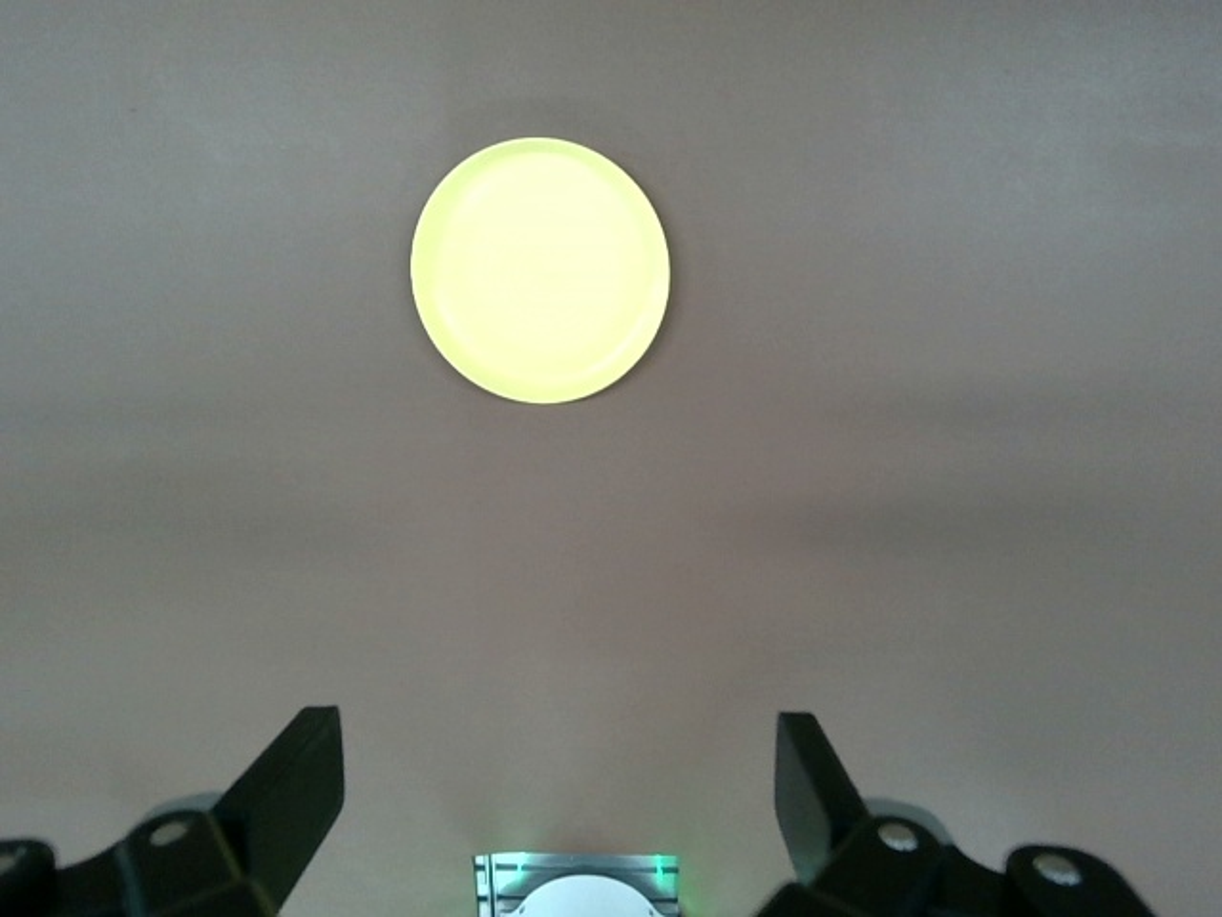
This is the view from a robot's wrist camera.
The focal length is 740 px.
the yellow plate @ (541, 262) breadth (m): 0.18
